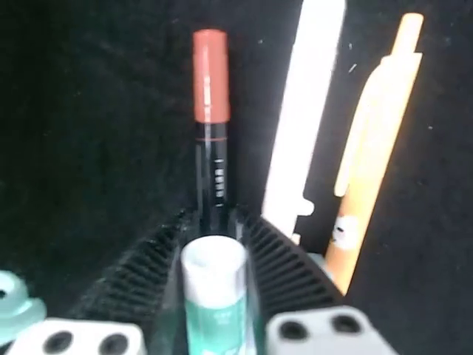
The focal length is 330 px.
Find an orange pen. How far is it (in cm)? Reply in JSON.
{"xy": [373, 140], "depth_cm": 12.0}
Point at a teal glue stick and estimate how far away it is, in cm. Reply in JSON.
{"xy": [213, 296], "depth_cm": 10.4}
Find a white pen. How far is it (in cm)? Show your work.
Location: (303, 111)
Opposite edges: (280, 112), (320, 119)
Apparent size = √((320 - 280)² + (119 - 112)²) = 41 px
Physical size ≈ 1.4 cm
Distance = focal length · physical size / apparent size = 330 · 1.4 / 41 = 11.3 cm
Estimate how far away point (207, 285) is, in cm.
10.2
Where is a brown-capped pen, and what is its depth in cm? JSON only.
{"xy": [211, 111], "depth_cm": 10.2}
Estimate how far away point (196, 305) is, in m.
0.11
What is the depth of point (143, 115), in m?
0.12
